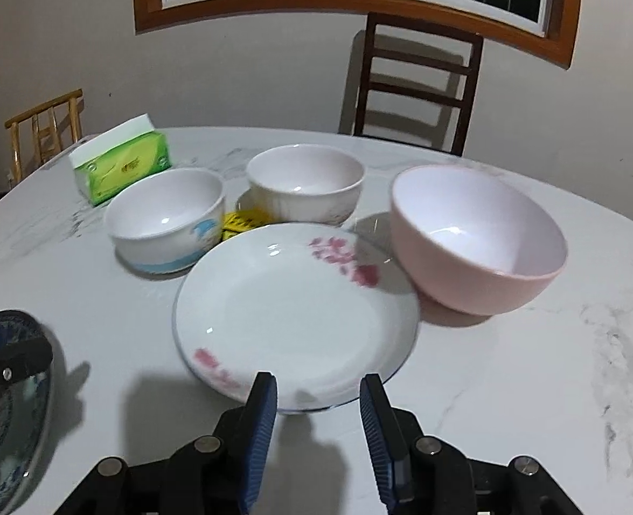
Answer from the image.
Estimate the distance from the camera to the spot at pixel (x=139, y=107). Answer in inches. A rough figure will do.
44
please estimate depth for the spot at pixel (x=571, y=433)
Answer in inches. A rough figure will do.
7
How much farther from the viewer is the spot at pixel (x=260, y=96) than the spot at pixel (x=309, y=199)? Answer in inches. A rough figure will do.
31
